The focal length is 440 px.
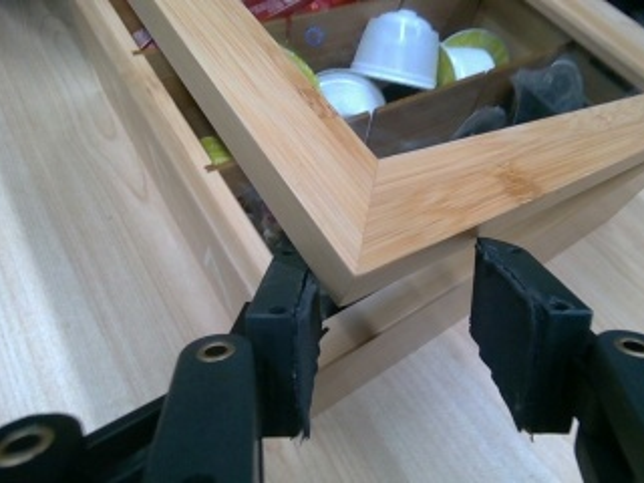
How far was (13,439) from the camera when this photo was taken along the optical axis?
56mm

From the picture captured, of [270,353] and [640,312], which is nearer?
[270,353]

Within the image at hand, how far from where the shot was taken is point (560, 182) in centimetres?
12.6

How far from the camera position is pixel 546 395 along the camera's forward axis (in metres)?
0.072

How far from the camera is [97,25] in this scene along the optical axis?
0.631 feet

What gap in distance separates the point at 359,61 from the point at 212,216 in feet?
0.412

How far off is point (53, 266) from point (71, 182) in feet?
0.162

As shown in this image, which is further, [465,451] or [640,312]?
[640,312]

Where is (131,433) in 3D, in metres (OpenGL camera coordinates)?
(-0.027, -0.027, -0.064)

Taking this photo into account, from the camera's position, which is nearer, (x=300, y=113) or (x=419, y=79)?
(x=300, y=113)

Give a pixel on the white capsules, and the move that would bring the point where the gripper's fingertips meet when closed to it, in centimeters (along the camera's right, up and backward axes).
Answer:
(397,49), offset (1.9, 10.2, -9.9)

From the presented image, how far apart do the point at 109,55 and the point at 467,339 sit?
202 millimetres

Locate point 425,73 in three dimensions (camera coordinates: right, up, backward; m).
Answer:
(0.052, 0.083, -0.213)

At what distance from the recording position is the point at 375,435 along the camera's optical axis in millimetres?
181

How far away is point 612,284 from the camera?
0.767 ft

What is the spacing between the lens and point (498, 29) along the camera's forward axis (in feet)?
0.847

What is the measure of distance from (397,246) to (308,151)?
3.1cm

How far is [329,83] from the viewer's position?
206 mm
